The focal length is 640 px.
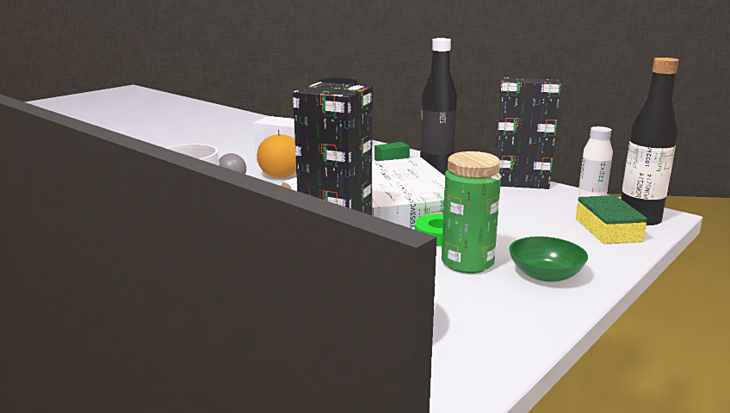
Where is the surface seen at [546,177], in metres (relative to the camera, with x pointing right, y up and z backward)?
(0.298, 0.047, -1.058)

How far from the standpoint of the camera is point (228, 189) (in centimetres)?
46.6

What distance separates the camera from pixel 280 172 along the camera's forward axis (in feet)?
3.58

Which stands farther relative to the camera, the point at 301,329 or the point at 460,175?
the point at 460,175

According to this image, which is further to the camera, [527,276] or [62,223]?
[527,276]

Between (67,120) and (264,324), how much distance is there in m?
0.32

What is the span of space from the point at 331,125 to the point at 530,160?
432mm

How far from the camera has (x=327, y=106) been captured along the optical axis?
745 mm

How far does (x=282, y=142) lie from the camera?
3.565 ft

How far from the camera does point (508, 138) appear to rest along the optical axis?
1045 mm

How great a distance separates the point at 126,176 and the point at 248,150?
0.72 m

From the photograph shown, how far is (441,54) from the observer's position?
41.93 inches

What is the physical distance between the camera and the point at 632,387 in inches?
73.61

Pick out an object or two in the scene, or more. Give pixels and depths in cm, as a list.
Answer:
- bowl (547, 257): 80.8 cm
- block (392, 151): 119.0 cm
- sponge (610, 219): 85.1 cm
- jar (471, 212): 74.9 cm

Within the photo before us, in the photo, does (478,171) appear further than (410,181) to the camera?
No

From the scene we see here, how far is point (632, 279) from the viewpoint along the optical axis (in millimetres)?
771

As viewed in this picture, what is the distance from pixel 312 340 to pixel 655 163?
63.9 centimetres

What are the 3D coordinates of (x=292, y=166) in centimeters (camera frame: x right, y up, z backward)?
(-12.4, 6.8, -109.4)
